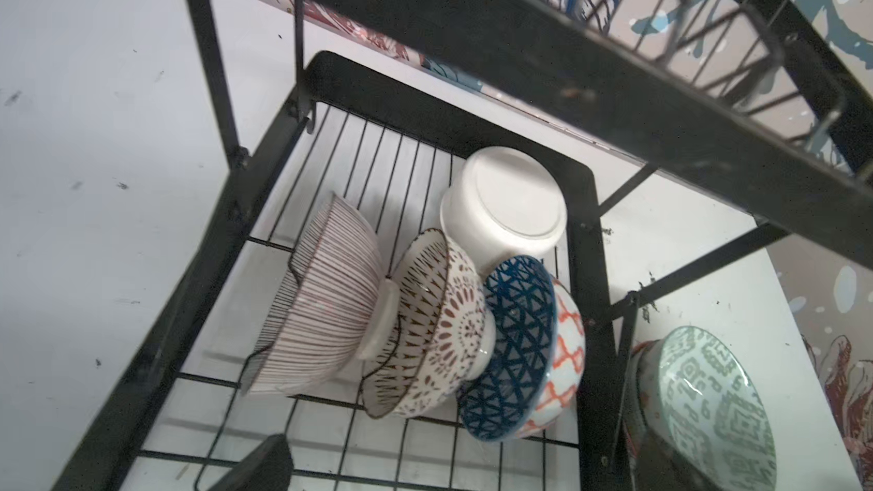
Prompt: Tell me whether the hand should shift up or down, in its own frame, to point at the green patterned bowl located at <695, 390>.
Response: down

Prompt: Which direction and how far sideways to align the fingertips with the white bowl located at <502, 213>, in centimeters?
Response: 3.3 centimeters right

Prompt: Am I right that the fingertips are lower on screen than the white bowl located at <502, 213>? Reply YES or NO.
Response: YES

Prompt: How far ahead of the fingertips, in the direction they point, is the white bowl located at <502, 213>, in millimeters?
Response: 199 millimeters

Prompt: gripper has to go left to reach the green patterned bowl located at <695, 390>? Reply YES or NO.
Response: NO

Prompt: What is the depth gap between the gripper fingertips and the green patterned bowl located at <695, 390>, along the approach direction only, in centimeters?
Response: 15.5 centimeters

